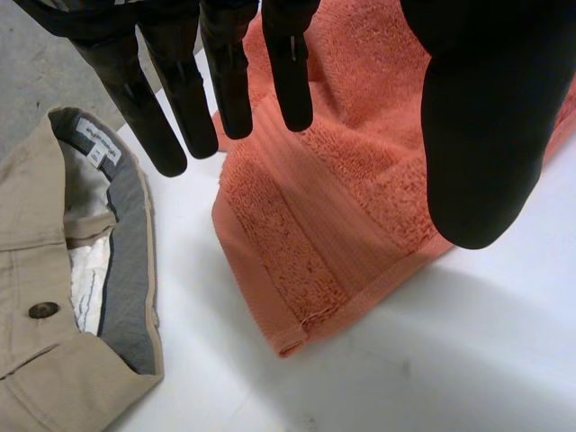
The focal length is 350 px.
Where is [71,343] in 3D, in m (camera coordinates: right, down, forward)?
(-0.114, 0.066, 0.184)

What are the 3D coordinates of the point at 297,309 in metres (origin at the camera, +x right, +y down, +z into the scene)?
(0.004, 0.042, 0.163)

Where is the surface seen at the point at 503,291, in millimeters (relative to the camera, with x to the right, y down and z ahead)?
(81, 27, 131)

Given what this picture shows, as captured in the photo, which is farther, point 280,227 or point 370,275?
point 280,227

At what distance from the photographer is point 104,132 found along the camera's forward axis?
1.222 ft

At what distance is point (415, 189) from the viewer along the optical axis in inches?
6.68

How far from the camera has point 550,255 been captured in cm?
13.2

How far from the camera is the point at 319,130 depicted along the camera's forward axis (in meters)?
0.208

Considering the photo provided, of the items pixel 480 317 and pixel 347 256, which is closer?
pixel 480 317

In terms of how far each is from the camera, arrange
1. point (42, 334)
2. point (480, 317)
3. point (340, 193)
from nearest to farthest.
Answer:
point (480, 317)
point (340, 193)
point (42, 334)

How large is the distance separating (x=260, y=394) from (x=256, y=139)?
0.148 meters

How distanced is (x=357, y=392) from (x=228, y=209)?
123 mm

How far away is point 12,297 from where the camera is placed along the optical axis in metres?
0.268

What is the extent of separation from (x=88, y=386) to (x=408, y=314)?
15.7 centimetres

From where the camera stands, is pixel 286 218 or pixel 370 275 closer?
pixel 370 275

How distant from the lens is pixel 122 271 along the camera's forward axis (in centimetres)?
25.8

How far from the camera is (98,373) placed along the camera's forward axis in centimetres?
17.6

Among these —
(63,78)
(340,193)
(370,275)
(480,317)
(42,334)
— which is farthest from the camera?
(63,78)

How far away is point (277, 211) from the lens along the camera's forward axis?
0.197 metres

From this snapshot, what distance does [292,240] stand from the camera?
0.186 m

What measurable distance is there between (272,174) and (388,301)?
102 mm

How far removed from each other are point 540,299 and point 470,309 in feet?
0.076

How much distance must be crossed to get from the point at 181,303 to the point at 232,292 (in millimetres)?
37
